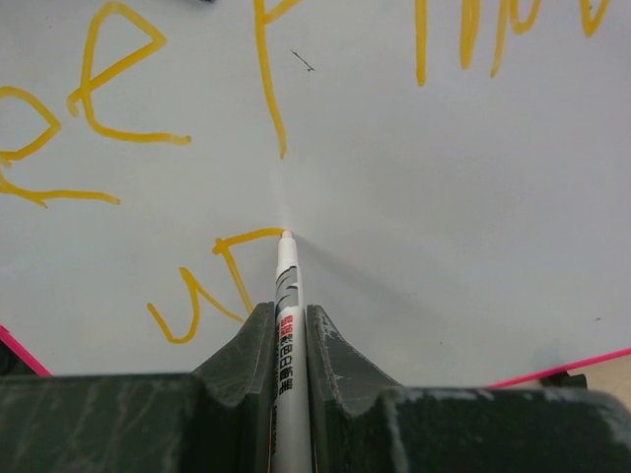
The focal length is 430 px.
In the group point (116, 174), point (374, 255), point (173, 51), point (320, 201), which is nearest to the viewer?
point (173, 51)

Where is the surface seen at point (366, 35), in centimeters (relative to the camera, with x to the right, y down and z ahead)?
(1.8, -7.3, 15.7)

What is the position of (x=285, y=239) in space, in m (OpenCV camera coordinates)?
(-0.014, 0.002, 0.193)

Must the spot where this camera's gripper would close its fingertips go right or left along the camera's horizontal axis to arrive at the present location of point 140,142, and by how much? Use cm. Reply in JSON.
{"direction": "left", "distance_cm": 6.1}

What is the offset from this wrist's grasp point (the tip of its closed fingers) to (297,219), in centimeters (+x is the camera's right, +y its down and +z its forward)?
(-0.1, -3.6, 4.8)

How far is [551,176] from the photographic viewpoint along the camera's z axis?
0.663 feet

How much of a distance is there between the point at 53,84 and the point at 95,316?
0.379ft

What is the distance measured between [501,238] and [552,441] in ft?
0.661

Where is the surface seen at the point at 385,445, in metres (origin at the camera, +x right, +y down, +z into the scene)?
(0.005, 0.016, 0.032)

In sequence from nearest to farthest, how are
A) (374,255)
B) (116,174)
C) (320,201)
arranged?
(116,174)
(320,201)
(374,255)

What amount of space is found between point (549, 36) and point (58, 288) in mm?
238

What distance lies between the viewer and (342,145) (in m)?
0.179

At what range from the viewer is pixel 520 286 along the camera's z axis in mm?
239

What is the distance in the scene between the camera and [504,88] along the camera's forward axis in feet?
0.577

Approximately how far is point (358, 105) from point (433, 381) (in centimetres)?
19.0

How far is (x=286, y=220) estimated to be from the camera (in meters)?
0.195

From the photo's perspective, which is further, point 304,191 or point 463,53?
point 304,191

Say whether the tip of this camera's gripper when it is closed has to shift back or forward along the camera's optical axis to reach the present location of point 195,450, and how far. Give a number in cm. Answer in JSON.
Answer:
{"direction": "back", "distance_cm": 11.7}

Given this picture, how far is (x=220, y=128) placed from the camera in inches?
6.60

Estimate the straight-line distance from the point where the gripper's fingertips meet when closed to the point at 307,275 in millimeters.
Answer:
69

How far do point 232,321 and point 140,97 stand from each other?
121mm

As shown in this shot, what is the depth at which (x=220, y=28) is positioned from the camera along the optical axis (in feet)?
0.487

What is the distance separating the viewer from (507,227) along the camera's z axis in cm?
21.4

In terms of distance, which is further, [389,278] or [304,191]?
[389,278]

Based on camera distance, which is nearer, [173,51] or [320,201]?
[173,51]

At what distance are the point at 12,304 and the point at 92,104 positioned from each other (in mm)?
114

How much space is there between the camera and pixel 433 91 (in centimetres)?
17.2
